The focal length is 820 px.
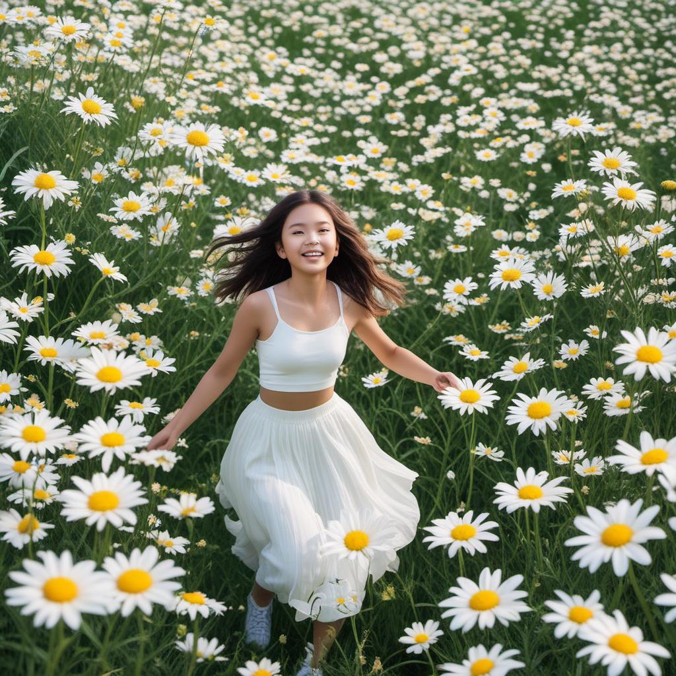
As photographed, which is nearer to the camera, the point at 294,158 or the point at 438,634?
the point at 438,634

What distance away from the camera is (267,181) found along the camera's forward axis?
501 cm

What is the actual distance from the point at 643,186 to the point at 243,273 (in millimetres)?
3155

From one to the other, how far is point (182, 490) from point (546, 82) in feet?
17.6

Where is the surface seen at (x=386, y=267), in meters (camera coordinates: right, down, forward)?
(0.25, -0.36, 4.13)

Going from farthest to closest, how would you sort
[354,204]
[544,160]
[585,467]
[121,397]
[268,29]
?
[268,29] → [544,160] → [354,204] → [121,397] → [585,467]

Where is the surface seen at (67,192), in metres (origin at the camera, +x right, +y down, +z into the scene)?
(-0.94, -0.51, 2.85)

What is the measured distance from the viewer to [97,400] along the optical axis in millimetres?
3061

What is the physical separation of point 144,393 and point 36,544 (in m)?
1.15

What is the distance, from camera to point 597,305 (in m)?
3.54

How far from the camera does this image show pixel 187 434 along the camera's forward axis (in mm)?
3312

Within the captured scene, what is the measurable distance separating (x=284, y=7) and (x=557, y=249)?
19.5ft

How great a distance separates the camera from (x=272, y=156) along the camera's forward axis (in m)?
5.23

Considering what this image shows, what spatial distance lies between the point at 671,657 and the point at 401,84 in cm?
591

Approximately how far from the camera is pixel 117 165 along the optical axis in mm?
3852

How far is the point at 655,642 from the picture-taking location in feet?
6.47

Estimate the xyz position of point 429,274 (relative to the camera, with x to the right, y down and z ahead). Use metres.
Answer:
(0.48, -0.33, 4.30)

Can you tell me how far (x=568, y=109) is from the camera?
6.43m

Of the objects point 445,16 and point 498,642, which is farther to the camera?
point 445,16

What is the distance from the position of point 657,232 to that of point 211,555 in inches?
83.2

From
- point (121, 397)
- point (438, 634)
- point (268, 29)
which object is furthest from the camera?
point (268, 29)

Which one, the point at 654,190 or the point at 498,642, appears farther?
the point at 654,190

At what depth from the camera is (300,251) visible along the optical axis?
255cm
